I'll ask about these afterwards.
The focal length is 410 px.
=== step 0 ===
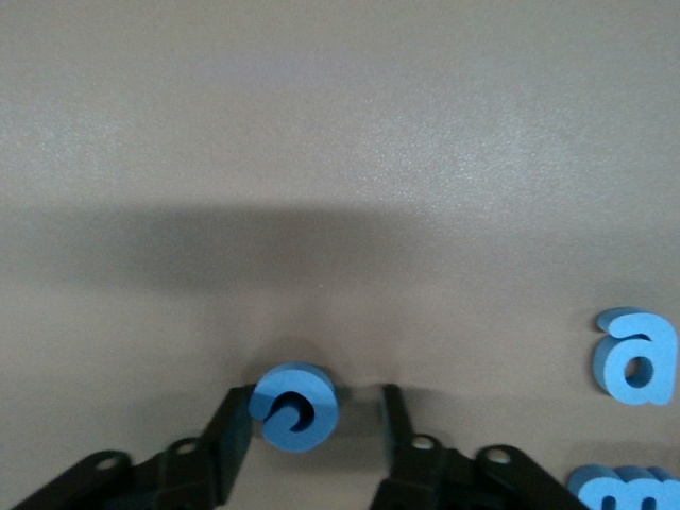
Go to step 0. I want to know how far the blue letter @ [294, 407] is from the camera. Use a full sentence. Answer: The range from the camera to the blue letter @ [294, 407] is 5.7 inches.
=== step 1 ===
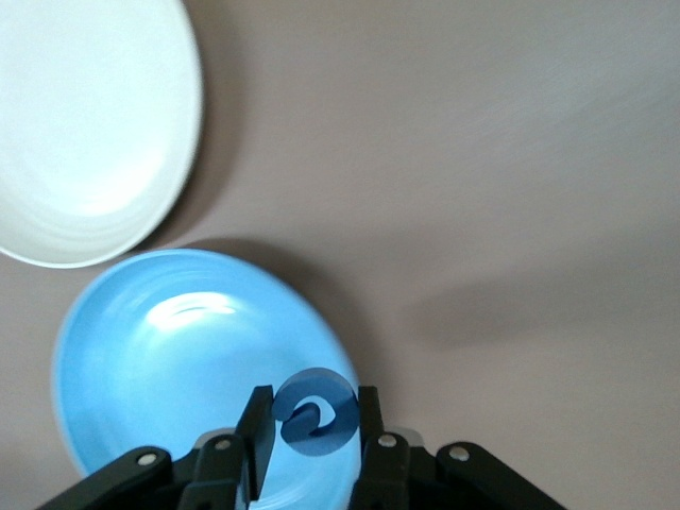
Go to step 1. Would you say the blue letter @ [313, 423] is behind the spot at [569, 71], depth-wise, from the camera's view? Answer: no
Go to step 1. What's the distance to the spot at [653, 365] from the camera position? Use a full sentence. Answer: The spot at [653, 365] lies at roughly 8.4 inches from the camera.
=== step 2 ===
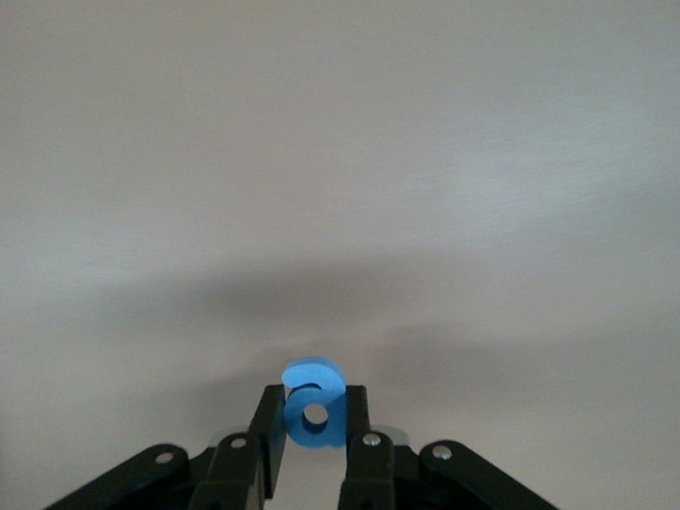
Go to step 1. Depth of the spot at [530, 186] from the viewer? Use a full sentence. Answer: The distance from the camera to the spot at [530, 186] is 8.3 inches.
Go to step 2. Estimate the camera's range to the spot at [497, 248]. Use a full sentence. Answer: From the lens, the spot at [497, 248] is about 7.5 inches away.
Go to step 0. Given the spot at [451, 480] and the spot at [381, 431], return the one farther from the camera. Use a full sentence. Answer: Of the pair the spot at [451, 480] and the spot at [381, 431], the one farther out is the spot at [381, 431].
